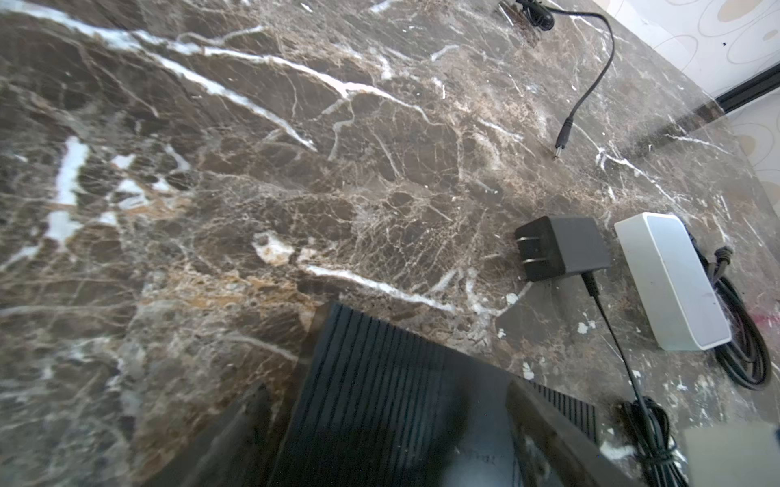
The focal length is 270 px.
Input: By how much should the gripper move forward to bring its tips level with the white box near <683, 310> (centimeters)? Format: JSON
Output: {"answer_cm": 9.8}
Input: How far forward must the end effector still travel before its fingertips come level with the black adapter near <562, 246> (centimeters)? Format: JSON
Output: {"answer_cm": 8.2}
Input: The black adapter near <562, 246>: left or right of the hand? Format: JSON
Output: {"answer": "right"}
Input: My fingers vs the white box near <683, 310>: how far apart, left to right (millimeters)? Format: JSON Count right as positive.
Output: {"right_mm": 226}
